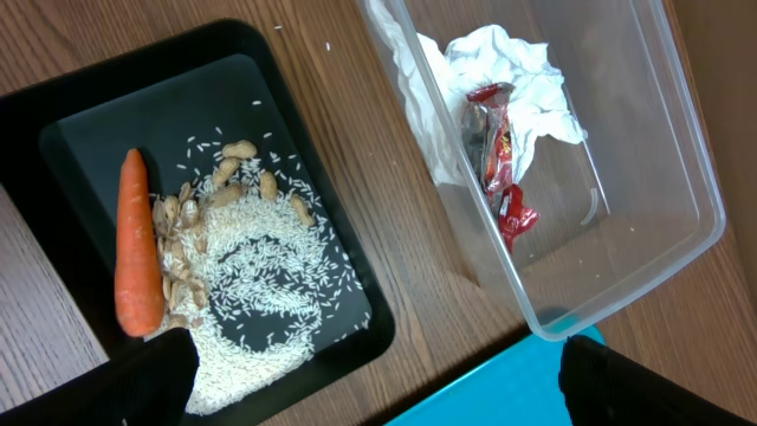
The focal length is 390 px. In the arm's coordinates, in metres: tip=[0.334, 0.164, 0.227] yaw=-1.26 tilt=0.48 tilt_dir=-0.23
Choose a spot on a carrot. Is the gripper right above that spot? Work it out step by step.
Carrot: at (140, 302)
Where the gripper would land: (307, 242)
Offset right in the picture: about -0.119 m
Offset up in the picture: about -0.037 m
Picture right, in the arm's axes = (cos(yaw), sin(yaw)) = (cos(-1.26), sin(-1.26)) = (0.306, -0.952)
Picture up, in the arm's axes = (-sin(yaw), cos(yaw)) = (0.952, 0.306)
Move = offset right * picture right + offset up * picture up = -0.119 * (0.306, -0.952) + (-0.037) * (0.952, 0.306) = (-0.072, 0.102) m
New position = tip + move = (0.334, 0.164) + (-0.072, 0.102) = (0.262, 0.266) m
Distance to move = sqrt((-0.072)^2 + 0.102^2) = 0.125 m
Lined up (within 0.02 m)? 0.125 >= 0.02, so no
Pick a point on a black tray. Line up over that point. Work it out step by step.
Black tray: at (66, 214)
Where the gripper would land: (307, 242)
Offset right in the picture: about -0.172 m
Offset up in the picture: about 0.024 m
Picture right, in the arm's axes = (cos(yaw), sin(yaw)) = (cos(-1.26), sin(-1.26)) = (0.306, -0.952)
Picture up, in the arm's axes = (-sin(yaw), cos(yaw)) = (0.952, 0.306)
Move = offset right * picture right + offset up * picture up = -0.172 * (0.306, -0.952) + 0.024 * (0.952, 0.306) = (-0.030, 0.171) m
New position = tip + move = (0.334, 0.164) + (-0.030, 0.171) = (0.304, 0.335) m
Distance to move = sqrt((-0.030)^2 + 0.171^2) = 0.174 m
Lined up to begin with (within 0.02 m)? 0.174 >= 0.02, so no
